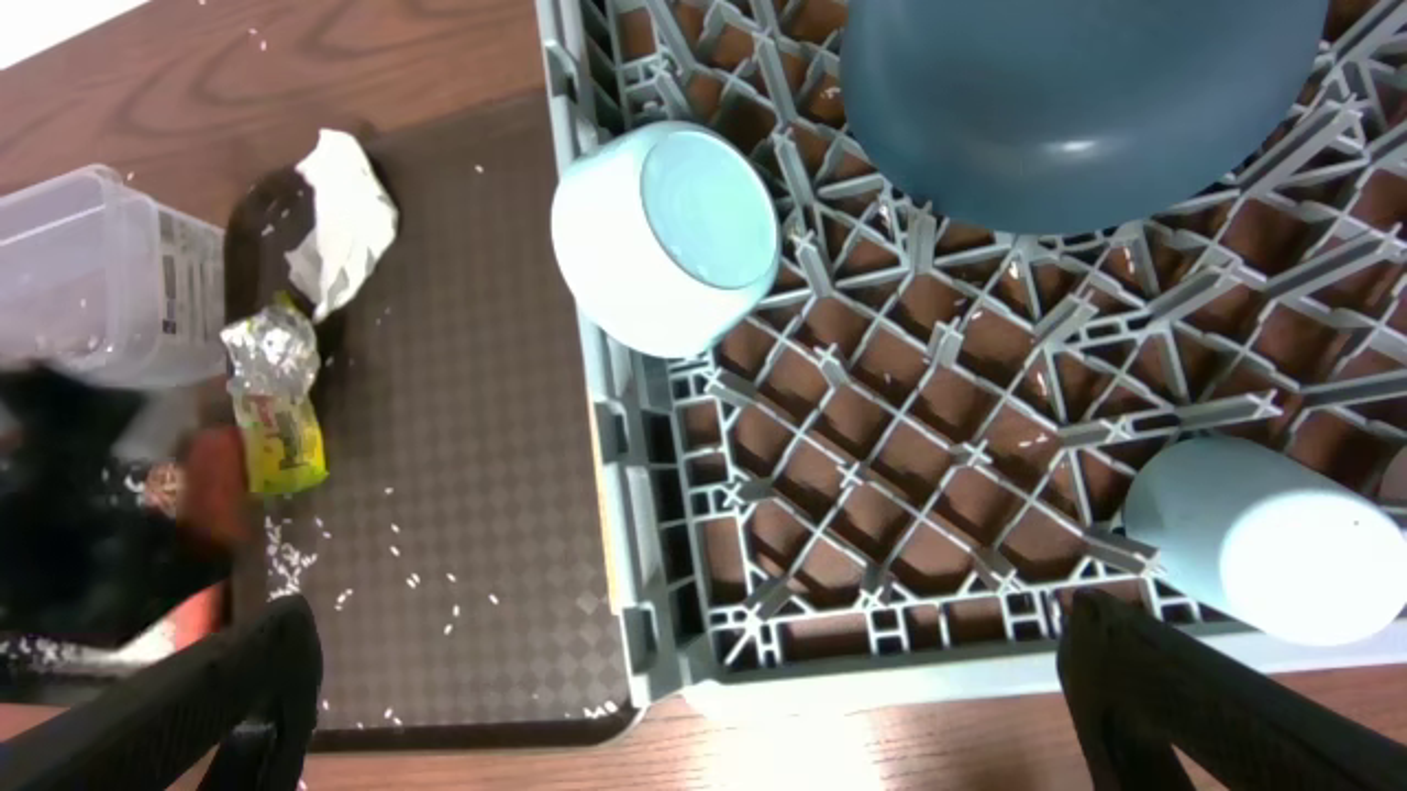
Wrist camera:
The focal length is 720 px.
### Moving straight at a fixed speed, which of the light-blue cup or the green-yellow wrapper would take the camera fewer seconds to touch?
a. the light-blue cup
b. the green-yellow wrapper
a

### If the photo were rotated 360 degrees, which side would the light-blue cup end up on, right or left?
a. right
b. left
a

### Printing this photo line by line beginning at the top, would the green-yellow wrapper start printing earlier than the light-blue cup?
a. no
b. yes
b

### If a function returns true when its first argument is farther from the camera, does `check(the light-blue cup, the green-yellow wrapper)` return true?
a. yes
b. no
b

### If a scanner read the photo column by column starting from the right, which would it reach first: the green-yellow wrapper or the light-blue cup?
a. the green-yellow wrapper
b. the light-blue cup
b

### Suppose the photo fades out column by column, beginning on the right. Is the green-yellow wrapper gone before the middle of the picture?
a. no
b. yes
a

